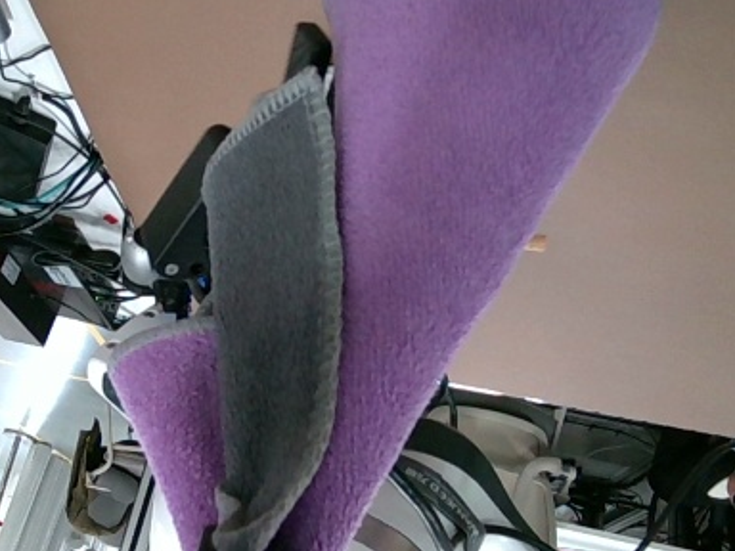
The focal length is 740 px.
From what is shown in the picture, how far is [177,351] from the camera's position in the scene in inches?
6.90

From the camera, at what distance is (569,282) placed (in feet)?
3.002

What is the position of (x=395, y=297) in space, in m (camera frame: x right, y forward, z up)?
(0.006, 0.171, -0.005)

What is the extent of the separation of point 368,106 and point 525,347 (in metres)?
0.941

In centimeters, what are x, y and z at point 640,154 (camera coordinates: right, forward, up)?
(24.6, 70.4, 11.0)

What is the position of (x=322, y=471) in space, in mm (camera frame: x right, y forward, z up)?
(-10, 162, -43)

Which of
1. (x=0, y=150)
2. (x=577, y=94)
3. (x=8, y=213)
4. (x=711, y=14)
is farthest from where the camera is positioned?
(x=8, y=213)

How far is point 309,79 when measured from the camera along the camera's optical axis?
179 millimetres

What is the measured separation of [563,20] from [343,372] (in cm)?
10.1

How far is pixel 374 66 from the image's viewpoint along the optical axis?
7.41 inches

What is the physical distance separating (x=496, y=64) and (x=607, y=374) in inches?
39.52

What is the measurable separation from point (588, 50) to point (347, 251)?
7.9cm

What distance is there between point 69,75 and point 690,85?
58.3 centimetres

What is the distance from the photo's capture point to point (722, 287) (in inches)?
34.18

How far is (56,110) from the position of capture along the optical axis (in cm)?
83.6

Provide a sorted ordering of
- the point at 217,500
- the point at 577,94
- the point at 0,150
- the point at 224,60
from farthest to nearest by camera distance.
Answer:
1. the point at 0,150
2. the point at 224,60
3. the point at 577,94
4. the point at 217,500

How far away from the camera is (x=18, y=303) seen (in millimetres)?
1155

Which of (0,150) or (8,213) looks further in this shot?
(8,213)

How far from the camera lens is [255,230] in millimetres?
174

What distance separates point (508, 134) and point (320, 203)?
4.9 centimetres

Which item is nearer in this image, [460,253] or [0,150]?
[460,253]

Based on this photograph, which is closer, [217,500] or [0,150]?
[217,500]

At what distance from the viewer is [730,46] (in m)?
0.590
